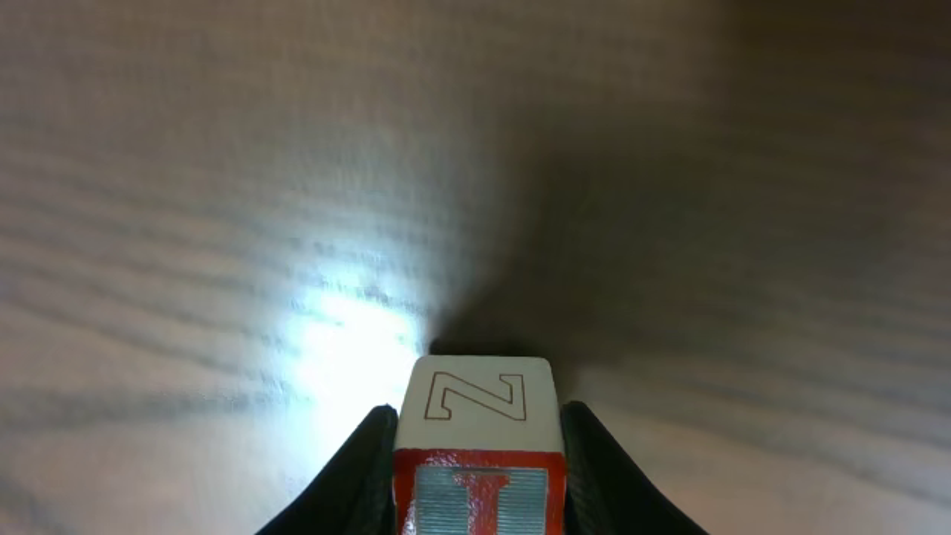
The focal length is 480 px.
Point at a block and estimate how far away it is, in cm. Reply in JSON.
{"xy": [480, 448], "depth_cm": 7.6}
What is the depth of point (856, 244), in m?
0.099
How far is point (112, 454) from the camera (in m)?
0.128
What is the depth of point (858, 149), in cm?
9.4
